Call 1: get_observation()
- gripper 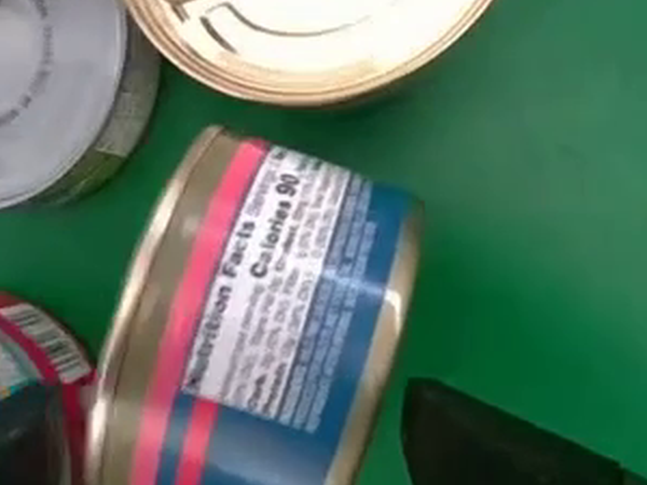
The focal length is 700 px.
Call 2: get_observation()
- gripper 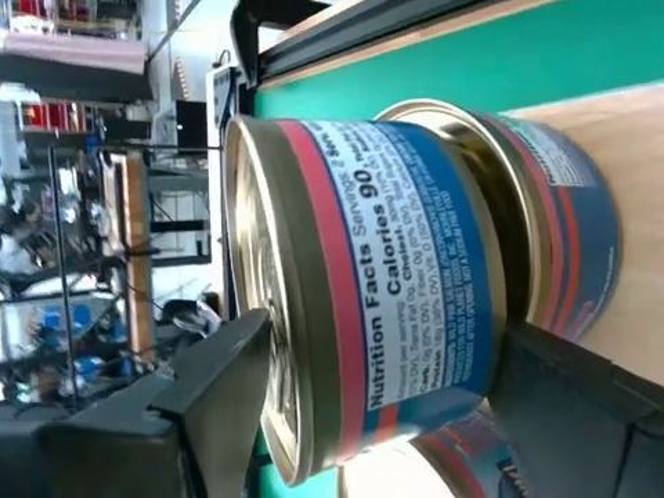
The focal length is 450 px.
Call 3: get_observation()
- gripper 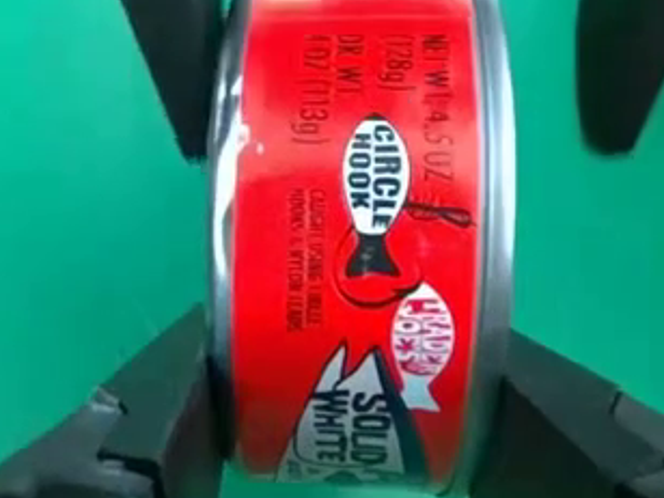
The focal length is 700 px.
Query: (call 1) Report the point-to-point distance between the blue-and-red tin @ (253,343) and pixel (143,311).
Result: About 1.7 cm
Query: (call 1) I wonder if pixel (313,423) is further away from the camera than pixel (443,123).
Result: No
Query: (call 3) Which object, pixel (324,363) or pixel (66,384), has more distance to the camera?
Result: Pixel (66,384)
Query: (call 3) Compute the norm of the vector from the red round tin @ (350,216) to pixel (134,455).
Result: About 3.4 cm
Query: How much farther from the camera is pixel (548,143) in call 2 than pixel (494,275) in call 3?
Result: 3.8 cm
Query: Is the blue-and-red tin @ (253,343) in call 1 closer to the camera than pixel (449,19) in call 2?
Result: Yes
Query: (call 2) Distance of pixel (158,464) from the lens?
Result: About 4.5 cm
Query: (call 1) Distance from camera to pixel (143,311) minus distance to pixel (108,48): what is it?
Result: About -6.1 cm
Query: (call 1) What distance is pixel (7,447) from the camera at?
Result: About 7.3 cm
